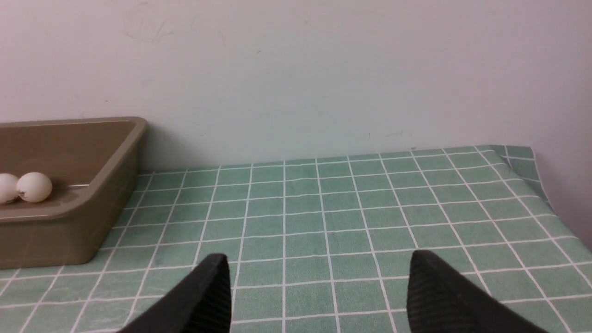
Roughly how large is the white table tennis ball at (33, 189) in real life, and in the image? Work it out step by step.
True size ≈ 4.0 cm
Edge pixels: (33, 172), (33, 202)
Size in pixels = 202 - 172 = 30 px
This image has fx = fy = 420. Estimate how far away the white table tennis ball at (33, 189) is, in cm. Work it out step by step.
Depth = focal length · true size / size in pixels = 420 · 4.0 / 30 = 56.0 cm
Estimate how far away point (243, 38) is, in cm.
54.0
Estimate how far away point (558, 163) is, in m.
0.667
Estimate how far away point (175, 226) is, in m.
0.506
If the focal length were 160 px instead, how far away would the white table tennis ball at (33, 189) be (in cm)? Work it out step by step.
Depth = focal length · true size / size in pixels = 160 · 4.0 / 30 = 21.3 cm
